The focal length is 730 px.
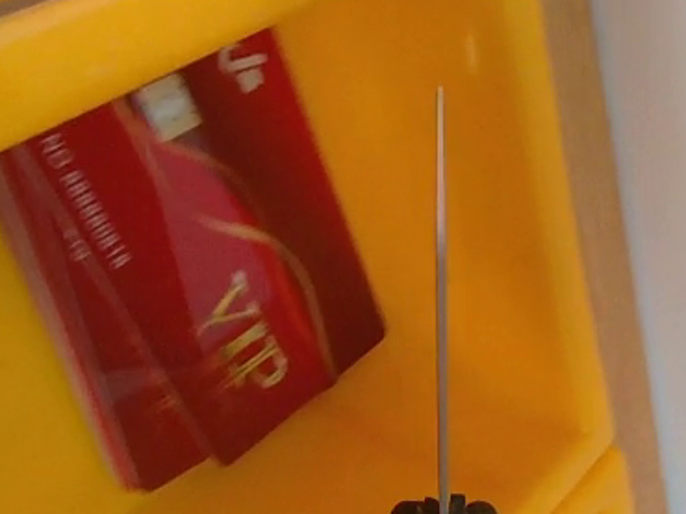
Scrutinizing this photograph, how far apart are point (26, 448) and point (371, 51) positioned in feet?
0.343

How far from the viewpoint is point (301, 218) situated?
0.535 feet

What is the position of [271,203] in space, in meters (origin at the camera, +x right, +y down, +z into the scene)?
(-0.015, -0.011, 0.158)

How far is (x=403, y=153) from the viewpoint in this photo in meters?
0.143

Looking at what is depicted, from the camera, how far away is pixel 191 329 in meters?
0.154

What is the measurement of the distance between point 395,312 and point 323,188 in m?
0.037

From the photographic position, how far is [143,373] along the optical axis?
0.152 metres

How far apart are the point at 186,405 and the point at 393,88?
0.079 m

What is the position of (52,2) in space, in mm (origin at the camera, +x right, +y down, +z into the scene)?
(-27, -24, 72)

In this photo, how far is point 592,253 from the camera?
0.886 ft

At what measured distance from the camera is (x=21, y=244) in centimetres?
13.9

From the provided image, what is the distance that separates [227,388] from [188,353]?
0.044 feet

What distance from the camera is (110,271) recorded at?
14.2cm

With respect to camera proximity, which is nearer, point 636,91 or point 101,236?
point 101,236

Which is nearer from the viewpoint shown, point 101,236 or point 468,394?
point 101,236

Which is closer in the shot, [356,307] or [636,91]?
[356,307]

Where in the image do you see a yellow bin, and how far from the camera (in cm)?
(538,229), 12.9 cm

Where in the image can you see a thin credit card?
[444, 305]

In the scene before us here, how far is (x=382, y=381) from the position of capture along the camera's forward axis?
0.590 feet
